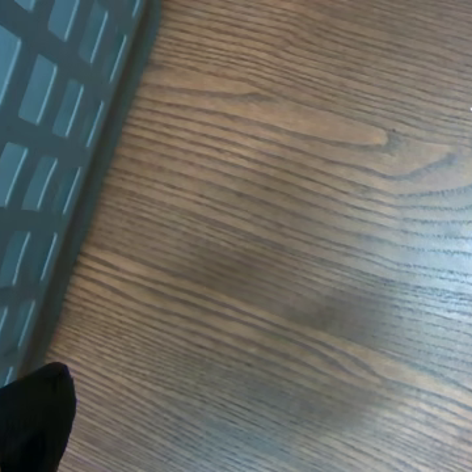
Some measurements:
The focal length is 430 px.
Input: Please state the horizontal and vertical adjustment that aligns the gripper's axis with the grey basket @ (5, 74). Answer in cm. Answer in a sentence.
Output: Go 10.2cm left and 5.8cm up.
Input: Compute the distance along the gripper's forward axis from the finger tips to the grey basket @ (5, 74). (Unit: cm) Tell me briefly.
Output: Looks like 9.0cm.
